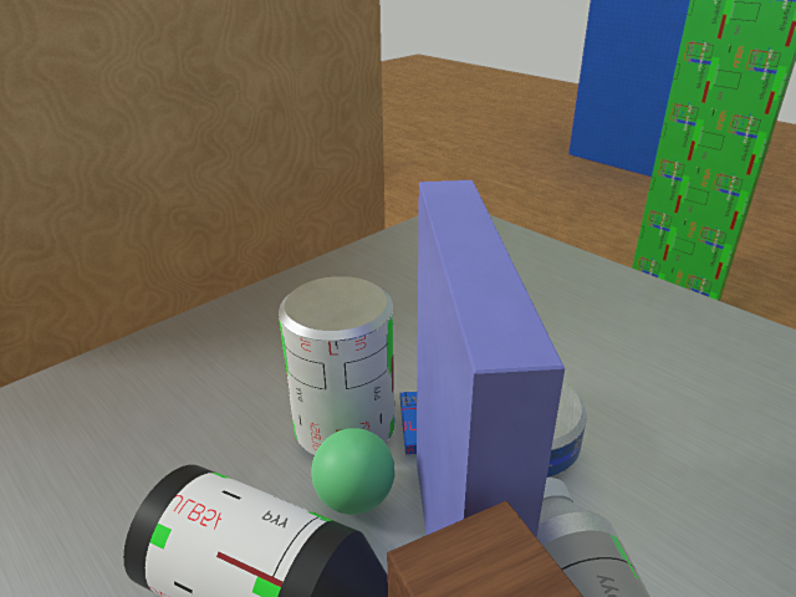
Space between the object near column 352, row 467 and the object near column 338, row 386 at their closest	0.4 cm
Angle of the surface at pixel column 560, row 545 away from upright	65°
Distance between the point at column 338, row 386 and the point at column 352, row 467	5.2 cm
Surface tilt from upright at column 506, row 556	90°
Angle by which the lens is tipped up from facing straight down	58°
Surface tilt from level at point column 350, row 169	90°
